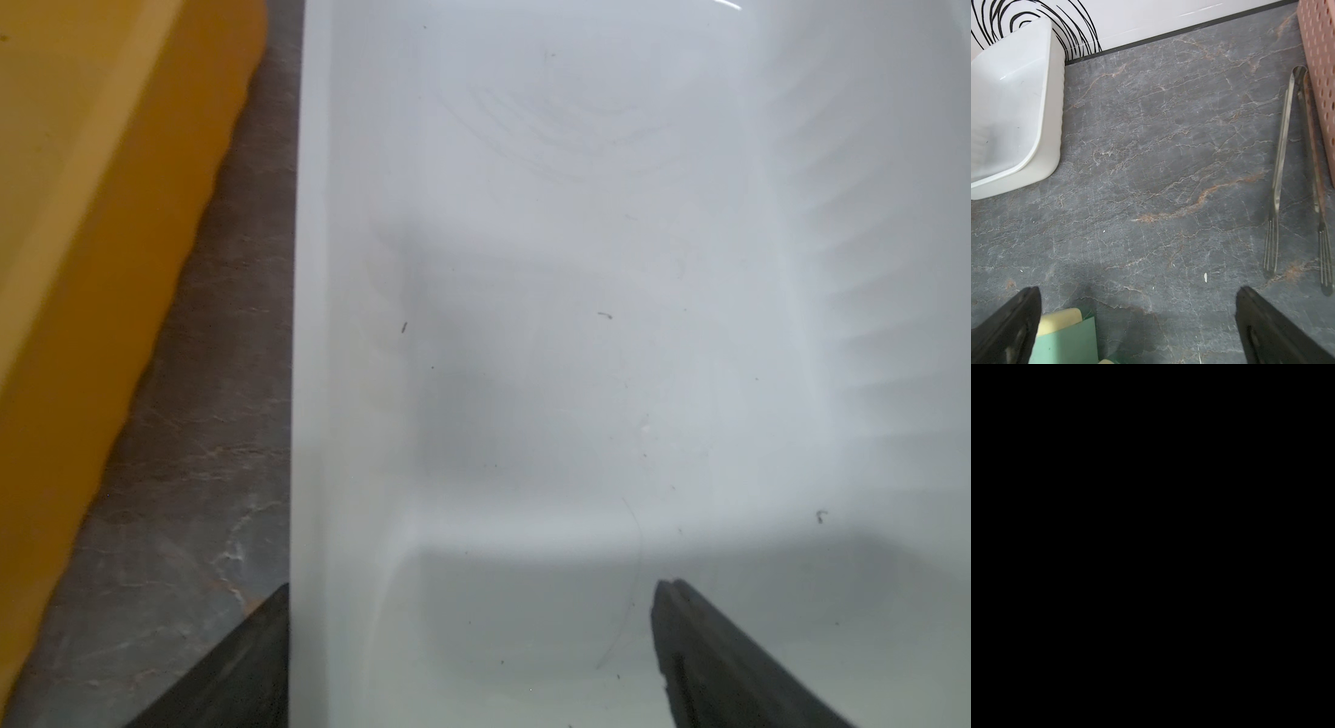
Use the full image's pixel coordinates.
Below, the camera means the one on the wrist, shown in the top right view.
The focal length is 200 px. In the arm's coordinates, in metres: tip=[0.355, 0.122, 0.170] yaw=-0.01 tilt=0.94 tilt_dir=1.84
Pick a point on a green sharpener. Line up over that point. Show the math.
Green sharpener: pixel (1065, 337)
Going straight down, the gripper lands at: (1188, 287)
Offset right in the image ≈ -0.110 m
Offset up in the image ≈ -0.040 m
Image right, in the arm's axes = (cos(yaw), sin(yaw)) = (cos(-0.01), sin(-0.01)) = (1.000, -0.010)
Image up, in the arm's axes = (-sin(yaw), cos(yaw)) = (0.010, 1.000)
Move = offset right × image right + offset up × image up = -0.110 × (1.000, -0.010) + (-0.040) × (0.010, 1.000) = (-0.110, -0.039) m
New position = tip + move = (0.355, 0.122) + (-0.110, -0.039) = (0.245, 0.083) m
Distance to move = √((-0.110)² + (-0.039)²) = 0.117 m
Lined up before the move (within 0.02 m)? 0.117 ≥ 0.02, so no
